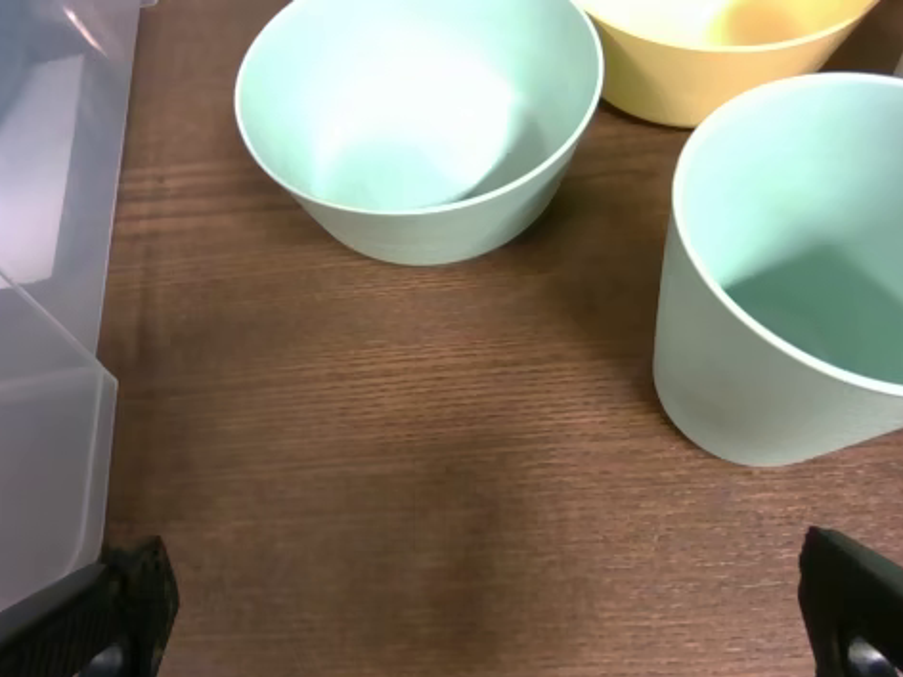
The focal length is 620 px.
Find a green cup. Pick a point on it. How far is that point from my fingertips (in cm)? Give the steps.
Where the fingertips would meet: at (469, 570), depth ~ 9.5 cm
Green cup: at (873, 295), depth ~ 16.8 cm
Forward = object depth - fingertip depth = 16.8 - 9.5 = 7.3 cm
Right of the fingertips ~ 11.0 cm
Down from the fingertips ~ -4.8 cm
Distance = sqrt(forward**2 + right**2 + down**2) = sqrt(7.3**2 + 11.0**2 + (-4.8)**2) = 14.0 cm
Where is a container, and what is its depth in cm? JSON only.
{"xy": [14, 264], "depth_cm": 19.4}
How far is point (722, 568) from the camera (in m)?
0.17
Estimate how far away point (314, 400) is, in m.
0.20
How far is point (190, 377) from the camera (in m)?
0.21
